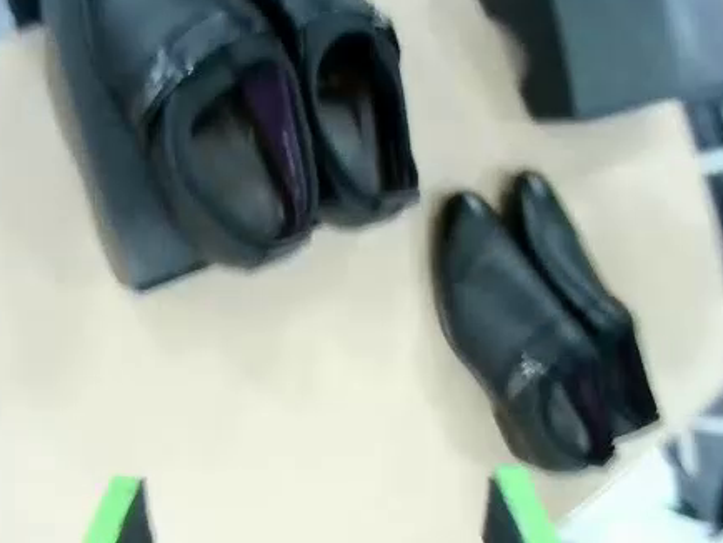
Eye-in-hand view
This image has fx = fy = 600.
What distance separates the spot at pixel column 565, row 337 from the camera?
473 mm
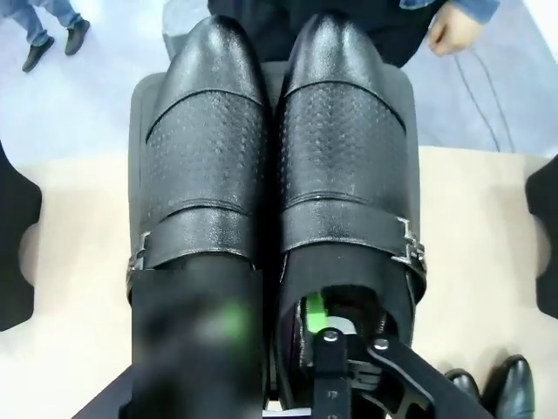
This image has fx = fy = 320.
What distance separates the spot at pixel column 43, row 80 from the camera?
1426 mm
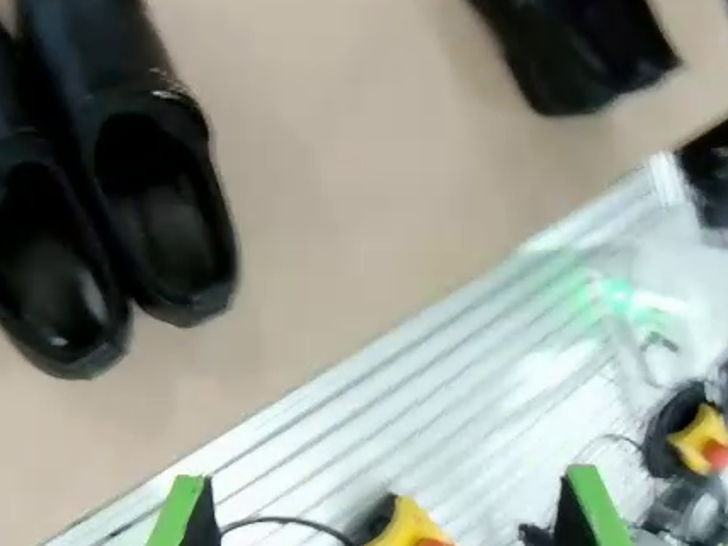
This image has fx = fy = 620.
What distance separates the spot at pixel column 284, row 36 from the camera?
418 mm
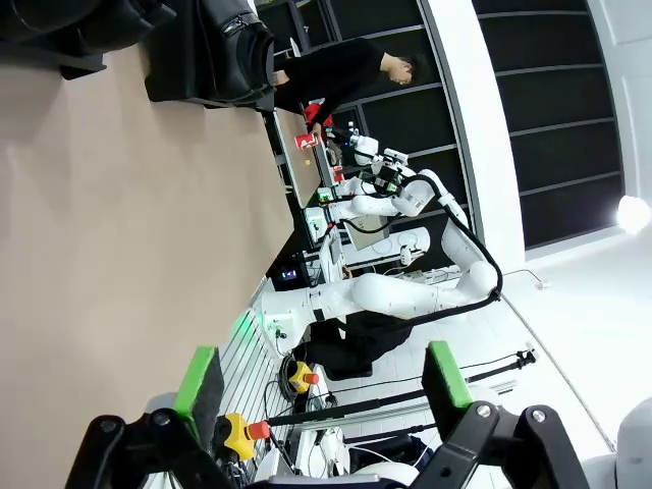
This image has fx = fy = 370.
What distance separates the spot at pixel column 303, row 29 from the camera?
4038 mm
